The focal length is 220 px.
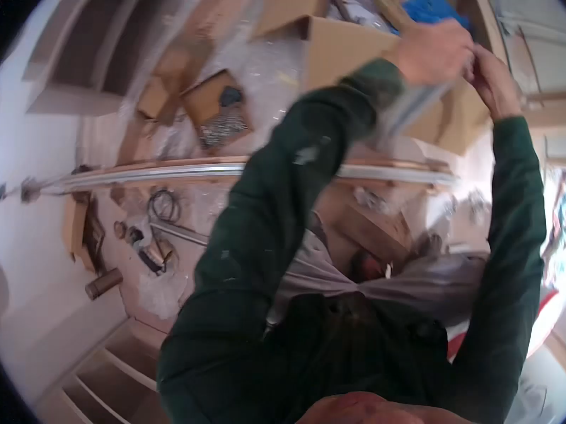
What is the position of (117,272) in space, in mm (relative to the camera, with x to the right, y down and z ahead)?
(-858, 306, 850)

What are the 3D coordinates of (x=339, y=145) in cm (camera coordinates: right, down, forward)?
(6.5, -7.8, 24.0)

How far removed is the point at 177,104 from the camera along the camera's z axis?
1.864 ft

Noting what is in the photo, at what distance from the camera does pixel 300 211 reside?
24.6 centimetres

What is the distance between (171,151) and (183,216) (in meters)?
0.237

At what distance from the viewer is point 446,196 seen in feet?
1.788

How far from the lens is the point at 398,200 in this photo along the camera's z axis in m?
0.578

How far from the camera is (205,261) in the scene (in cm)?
20.3

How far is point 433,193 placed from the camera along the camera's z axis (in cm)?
55.4

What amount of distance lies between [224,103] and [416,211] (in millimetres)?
683

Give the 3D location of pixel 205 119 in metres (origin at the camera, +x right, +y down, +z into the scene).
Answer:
(-0.253, -0.297, 0.628)

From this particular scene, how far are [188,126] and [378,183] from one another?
623 mm

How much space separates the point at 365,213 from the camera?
62.6 cm

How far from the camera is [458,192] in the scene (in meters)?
0.536

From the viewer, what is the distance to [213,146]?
64.7cm
